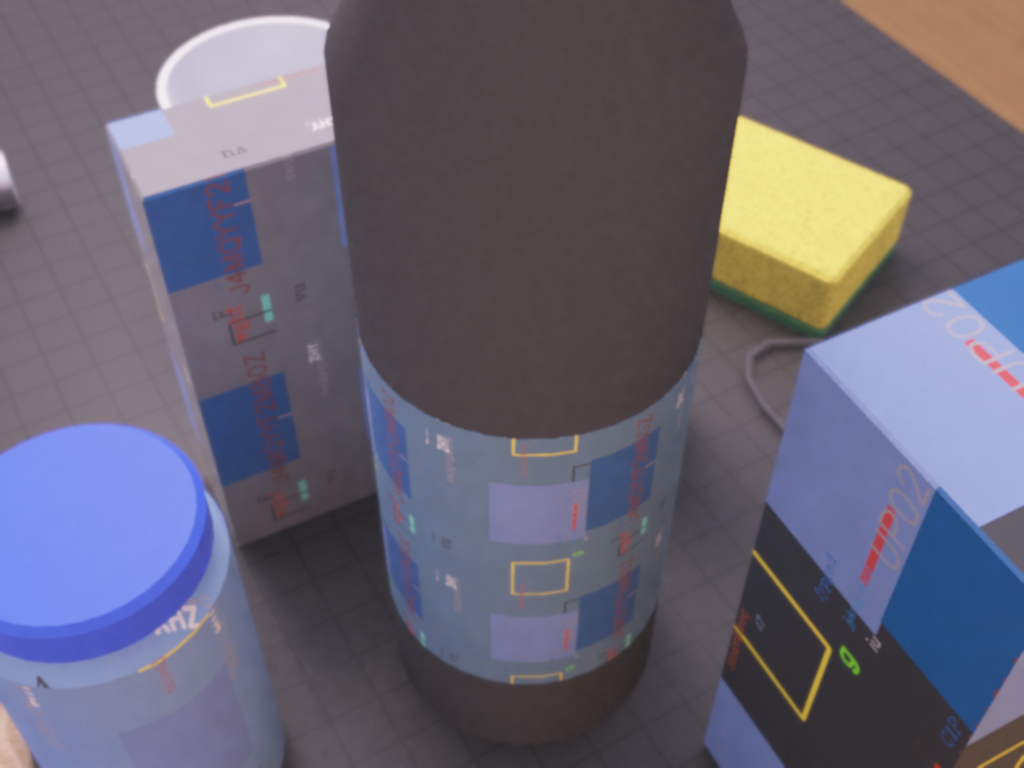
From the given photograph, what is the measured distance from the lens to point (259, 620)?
1.428 ft

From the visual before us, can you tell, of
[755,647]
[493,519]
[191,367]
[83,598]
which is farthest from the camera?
[191,367]

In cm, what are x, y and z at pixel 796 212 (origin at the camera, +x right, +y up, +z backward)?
(11.9, 7.2, -52.6)

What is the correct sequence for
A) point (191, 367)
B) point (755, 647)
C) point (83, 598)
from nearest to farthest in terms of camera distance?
point (83, 598) < point (755, 647) < point (191, 367)

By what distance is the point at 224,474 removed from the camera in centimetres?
42.4

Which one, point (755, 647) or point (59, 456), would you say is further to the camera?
point (755, 647)

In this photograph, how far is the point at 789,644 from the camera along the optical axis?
1.063ft

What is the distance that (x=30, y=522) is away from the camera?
0.301 meters

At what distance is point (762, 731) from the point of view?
1.178 feet

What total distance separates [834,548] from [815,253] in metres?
0.246

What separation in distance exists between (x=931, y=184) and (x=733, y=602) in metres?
0.261

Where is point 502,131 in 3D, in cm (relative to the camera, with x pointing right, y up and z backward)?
(-0.2, 4.6, -23.0)

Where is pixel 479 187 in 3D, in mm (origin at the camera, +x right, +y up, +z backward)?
(-6, 37, -236)

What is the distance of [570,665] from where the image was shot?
371 mm

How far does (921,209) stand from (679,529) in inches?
8.76

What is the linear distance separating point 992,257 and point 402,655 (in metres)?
0.325

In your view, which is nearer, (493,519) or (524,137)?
(524,137)

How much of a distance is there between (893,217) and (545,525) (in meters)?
0.285

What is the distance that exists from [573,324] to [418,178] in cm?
4.6

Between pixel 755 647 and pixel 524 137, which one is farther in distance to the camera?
pixel 755 647

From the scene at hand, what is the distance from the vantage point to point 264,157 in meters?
0.346

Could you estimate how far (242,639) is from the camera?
0.336m

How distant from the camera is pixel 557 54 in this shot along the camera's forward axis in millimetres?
225
